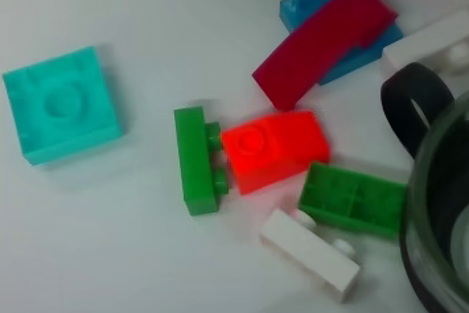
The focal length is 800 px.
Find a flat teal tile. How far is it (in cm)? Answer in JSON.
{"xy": [64, 103], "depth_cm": 26.1}
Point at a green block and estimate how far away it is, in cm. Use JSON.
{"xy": [356, 201], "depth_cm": 24.5}
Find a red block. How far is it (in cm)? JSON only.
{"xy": [275, 151], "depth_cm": 24.6}
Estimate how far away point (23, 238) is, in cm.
25.6
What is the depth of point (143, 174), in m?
0.26
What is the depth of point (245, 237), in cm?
25.3
